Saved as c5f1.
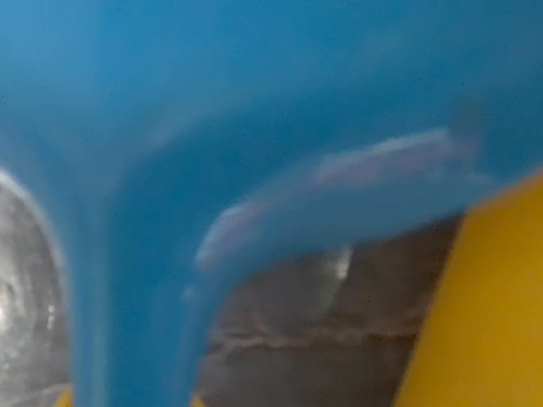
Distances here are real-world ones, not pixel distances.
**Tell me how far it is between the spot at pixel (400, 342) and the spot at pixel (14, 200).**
54 mm

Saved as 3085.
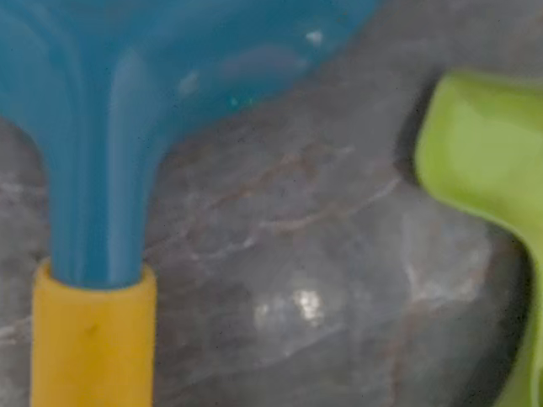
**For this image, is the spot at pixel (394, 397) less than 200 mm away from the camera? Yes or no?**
Yes

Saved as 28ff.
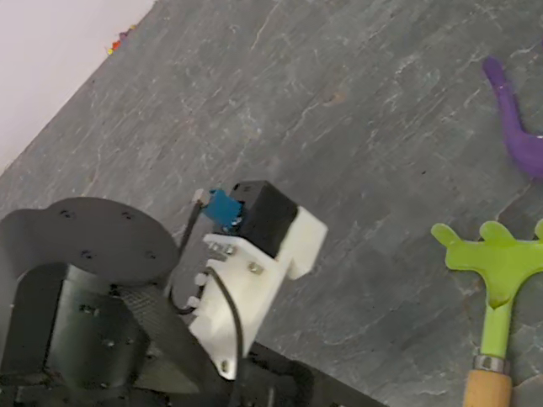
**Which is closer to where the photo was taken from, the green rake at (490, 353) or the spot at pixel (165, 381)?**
The spot at pixel (165, 381)

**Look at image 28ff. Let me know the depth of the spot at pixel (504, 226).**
418 mm

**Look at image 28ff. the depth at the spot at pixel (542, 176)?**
420 mm

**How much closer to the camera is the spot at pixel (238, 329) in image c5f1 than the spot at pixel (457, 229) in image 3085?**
23 mm

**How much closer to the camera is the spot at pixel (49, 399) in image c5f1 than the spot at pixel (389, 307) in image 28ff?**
366 mm

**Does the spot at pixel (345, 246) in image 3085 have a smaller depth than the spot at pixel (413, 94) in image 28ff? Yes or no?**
Yes

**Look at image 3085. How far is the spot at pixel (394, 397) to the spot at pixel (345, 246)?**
29 mm

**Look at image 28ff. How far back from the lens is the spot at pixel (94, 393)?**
198 mm

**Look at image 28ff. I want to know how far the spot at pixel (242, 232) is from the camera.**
285 mm

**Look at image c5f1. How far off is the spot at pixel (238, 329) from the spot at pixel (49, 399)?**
29 mm

